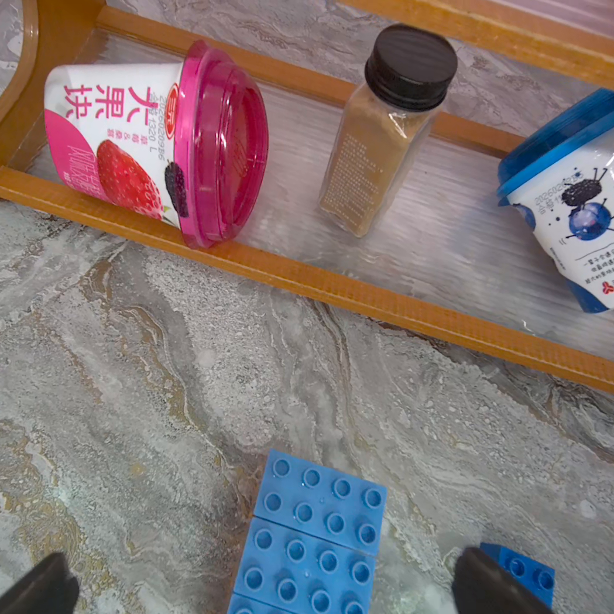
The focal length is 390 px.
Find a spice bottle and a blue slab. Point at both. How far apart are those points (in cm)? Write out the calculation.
Spice bottle: pixel (393, 108), depth ~ 19.7 cm
Blue slab: pixel (318, 501), depth ~ 19.6 cm
Difference across the image ~ 18.7 cm
Depth difference = 19.7 - 19.6 = 0.1 cm
Straight-line distance = sqrt(difference across the image**2 + depth difference**2) = sqrt(18.7**2 + 0.1**2) = 18.7 cm
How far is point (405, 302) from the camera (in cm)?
25.9
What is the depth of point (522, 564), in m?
0.212
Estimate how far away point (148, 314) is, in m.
0.263
